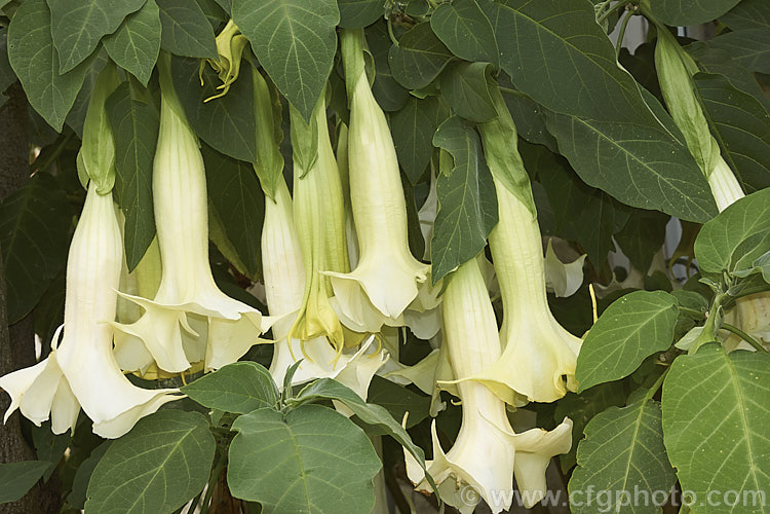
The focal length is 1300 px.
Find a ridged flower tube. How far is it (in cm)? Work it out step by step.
Position in the image: (186, 259)
Endpoints: (161, 56), (198, 361)
Size in pixels = sqrt((198 - 161)**2 + (361 - 56)**2) = 307 px
Actual size ~ 25.0 cm
Distance from the camera = focal length * actual size / size in pixels = 1300 * 25.0 / 307 = 105.9 cm
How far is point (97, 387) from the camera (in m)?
1.003
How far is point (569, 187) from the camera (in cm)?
129.5
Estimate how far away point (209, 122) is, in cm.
109.5
